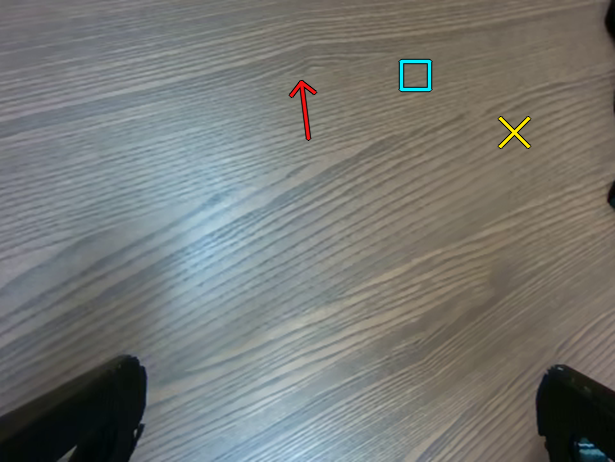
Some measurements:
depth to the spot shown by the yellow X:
456 millimeters
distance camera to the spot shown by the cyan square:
417 millimeters
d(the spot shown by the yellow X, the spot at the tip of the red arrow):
254 millimeters
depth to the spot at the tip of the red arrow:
377 millimeters
